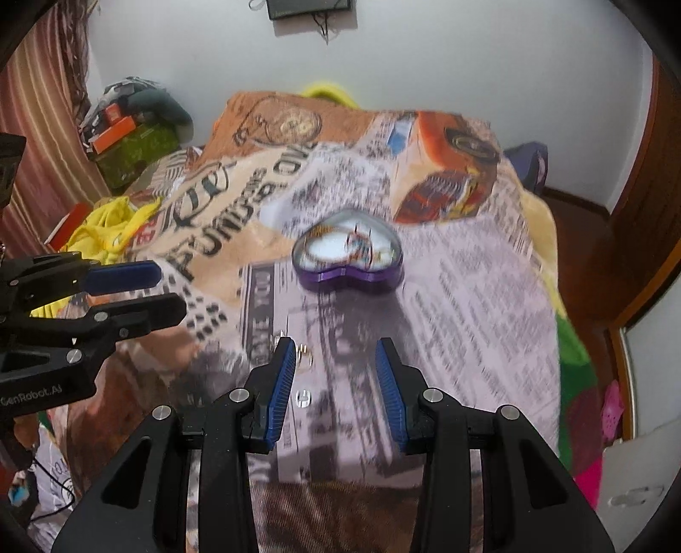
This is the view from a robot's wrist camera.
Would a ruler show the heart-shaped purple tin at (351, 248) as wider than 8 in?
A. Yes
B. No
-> B. No
